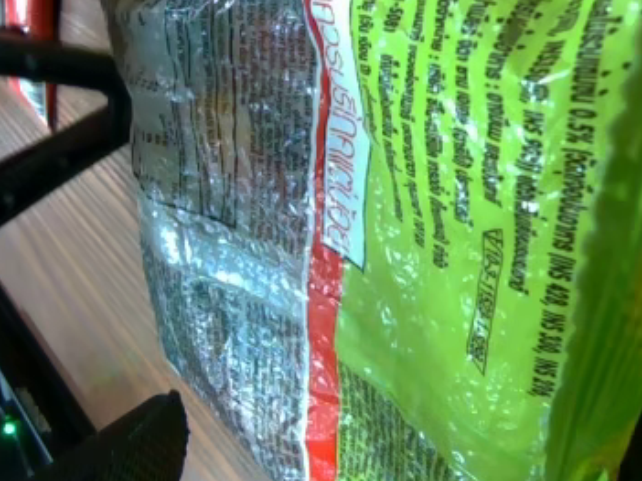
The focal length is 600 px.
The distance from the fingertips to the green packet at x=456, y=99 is 5.6 cm.
